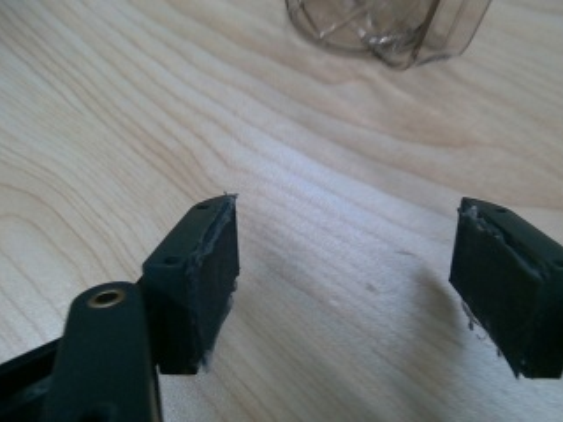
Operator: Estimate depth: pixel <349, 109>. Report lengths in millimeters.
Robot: Close to 144 mm.
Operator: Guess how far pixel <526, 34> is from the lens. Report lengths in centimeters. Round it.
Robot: 16 cm, roughly.
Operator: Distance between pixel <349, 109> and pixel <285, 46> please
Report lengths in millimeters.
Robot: My estimate is 45 mm.
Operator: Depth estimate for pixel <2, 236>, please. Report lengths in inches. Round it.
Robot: That's 5 in.
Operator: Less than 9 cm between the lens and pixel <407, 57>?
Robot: no
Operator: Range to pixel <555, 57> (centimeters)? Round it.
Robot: I'd say 15 cm.
